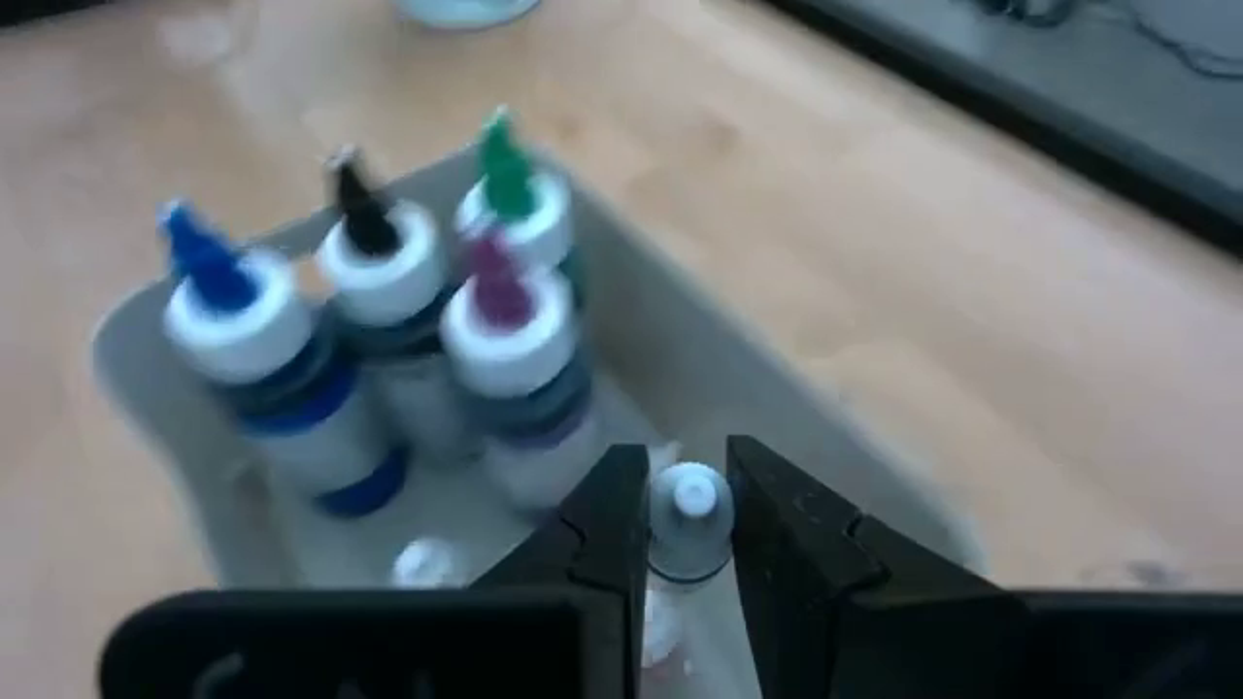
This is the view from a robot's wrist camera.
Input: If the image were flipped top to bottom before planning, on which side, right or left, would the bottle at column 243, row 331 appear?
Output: left
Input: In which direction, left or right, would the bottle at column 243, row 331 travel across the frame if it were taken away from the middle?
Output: left
